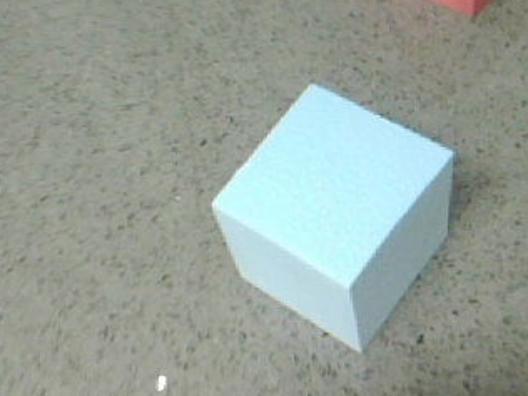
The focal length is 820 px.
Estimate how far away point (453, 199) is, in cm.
33.5
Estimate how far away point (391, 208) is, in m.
0.27
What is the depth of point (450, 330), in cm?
31.2
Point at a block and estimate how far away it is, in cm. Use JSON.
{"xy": [333, 211], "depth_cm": 27.7}
